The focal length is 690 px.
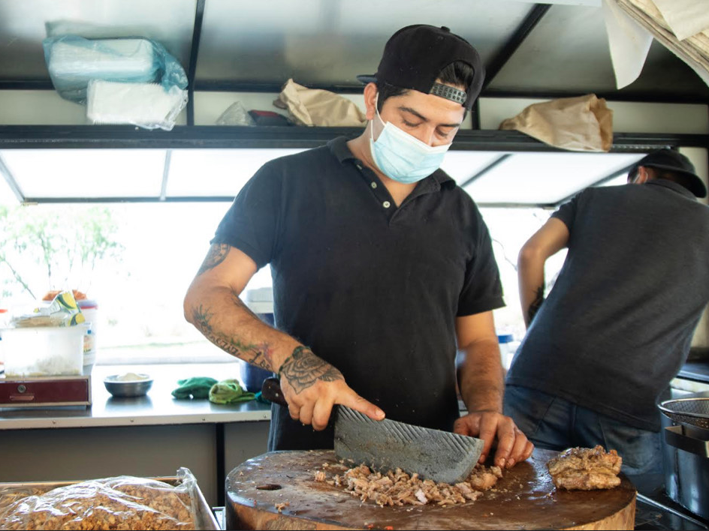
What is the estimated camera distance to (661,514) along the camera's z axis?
4.96ft

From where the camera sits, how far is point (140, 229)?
4.35 meters

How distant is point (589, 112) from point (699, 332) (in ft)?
5.22

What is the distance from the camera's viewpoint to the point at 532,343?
2734 mm

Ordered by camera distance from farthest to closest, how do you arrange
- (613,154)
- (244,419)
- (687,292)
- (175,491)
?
(613,154) > (244,419) > (687,292) > (175,491)

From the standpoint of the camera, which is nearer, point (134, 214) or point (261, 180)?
point (261, 180)

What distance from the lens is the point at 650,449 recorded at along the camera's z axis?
256cm

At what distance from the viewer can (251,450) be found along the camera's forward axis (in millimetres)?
3430

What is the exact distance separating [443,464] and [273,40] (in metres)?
2.53

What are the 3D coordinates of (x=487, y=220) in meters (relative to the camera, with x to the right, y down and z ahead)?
(0.89, -0.30, 4.61)

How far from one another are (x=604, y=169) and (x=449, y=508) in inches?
134

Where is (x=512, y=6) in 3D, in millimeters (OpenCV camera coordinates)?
(722, -1184, 3148)

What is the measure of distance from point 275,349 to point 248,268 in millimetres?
264

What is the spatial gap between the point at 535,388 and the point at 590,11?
1785mm

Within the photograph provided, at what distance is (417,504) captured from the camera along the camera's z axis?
4.16 ft

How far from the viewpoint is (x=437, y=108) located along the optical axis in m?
1.80

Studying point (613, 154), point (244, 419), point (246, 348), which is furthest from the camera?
point (613, 154)

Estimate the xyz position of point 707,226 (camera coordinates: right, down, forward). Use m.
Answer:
(1.35, -0.15, 2.62)

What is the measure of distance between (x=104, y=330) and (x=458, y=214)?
3209 mm

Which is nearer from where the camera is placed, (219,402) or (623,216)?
(623,216)

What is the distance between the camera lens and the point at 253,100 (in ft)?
12.5

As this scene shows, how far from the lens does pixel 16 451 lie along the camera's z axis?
3336mm

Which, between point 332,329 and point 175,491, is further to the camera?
point 332,329
